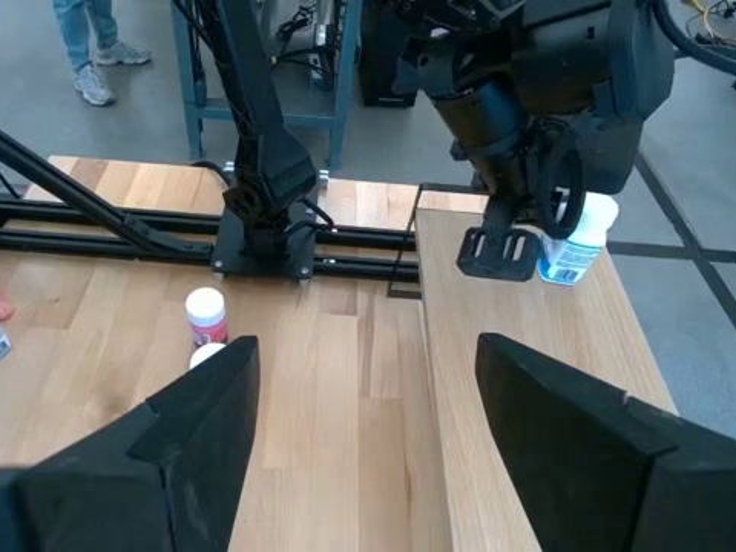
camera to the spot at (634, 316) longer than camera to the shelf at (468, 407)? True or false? true
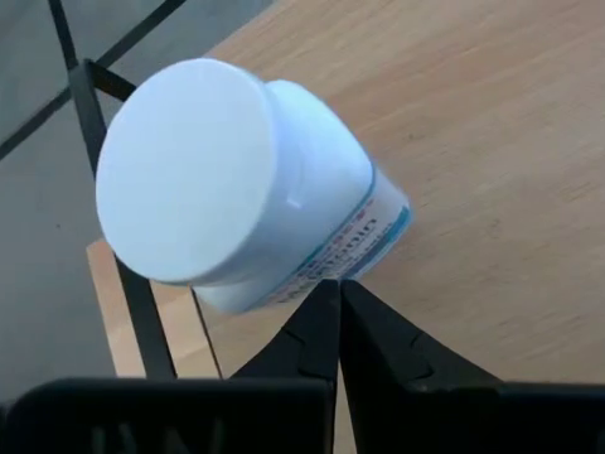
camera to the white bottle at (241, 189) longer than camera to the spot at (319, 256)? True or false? false
